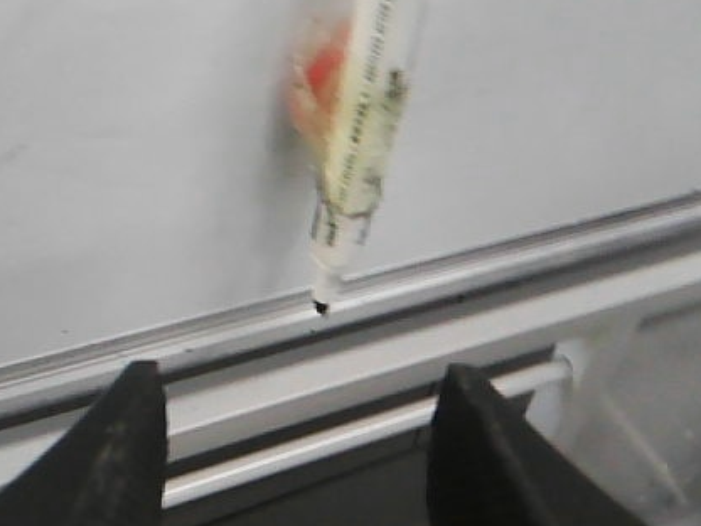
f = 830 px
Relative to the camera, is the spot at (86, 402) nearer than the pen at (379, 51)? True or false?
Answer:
False
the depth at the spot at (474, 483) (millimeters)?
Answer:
102
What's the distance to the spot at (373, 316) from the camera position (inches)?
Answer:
10.8
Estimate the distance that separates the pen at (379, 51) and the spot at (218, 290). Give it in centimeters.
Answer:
8.8
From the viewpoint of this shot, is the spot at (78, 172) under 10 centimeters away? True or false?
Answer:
False
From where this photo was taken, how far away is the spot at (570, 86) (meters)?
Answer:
0.238
